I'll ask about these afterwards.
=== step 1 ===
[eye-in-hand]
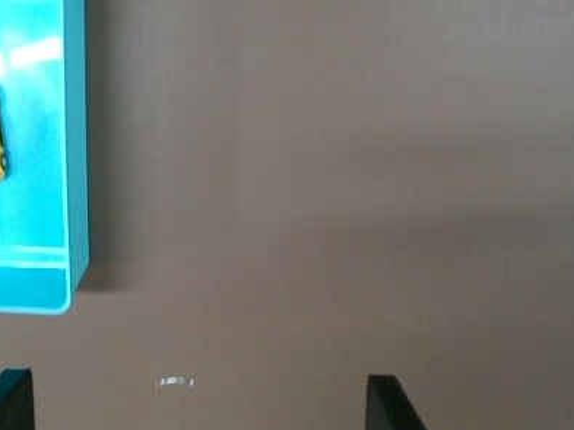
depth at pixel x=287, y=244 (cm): 61.7
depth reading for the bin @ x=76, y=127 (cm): 52.4
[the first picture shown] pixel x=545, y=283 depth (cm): 65.1
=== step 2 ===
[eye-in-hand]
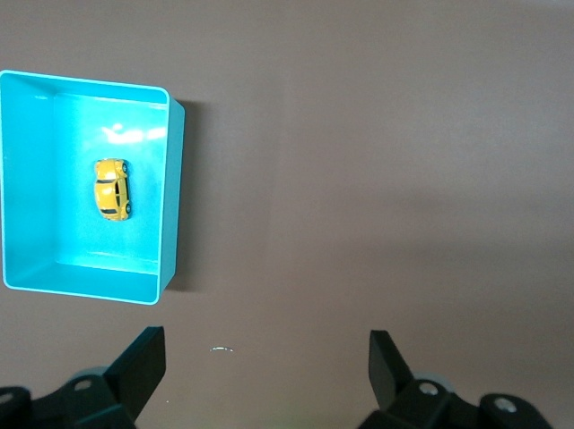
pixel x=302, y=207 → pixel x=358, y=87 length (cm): 21.8
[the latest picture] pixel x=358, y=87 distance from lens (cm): 56.7
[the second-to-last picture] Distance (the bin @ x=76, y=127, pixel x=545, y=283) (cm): 52.5
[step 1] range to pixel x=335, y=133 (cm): 59.4
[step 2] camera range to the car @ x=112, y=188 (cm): 56.8
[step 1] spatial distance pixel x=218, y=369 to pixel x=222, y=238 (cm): 15.4
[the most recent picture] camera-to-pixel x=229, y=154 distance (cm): 58.8
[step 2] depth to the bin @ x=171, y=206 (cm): 55.7
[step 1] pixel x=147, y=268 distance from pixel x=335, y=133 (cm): 24.9
